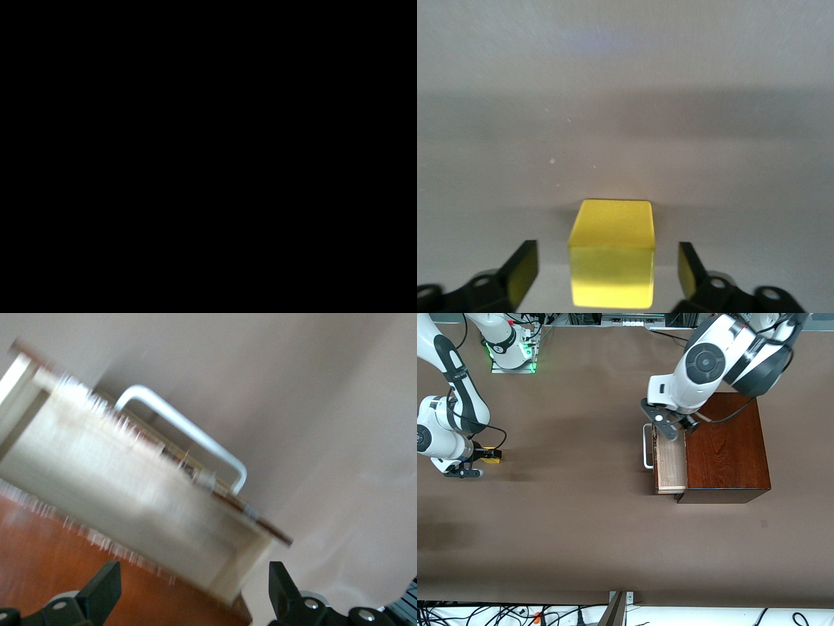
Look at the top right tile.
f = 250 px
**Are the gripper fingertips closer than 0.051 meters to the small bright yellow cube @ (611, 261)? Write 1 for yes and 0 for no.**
1

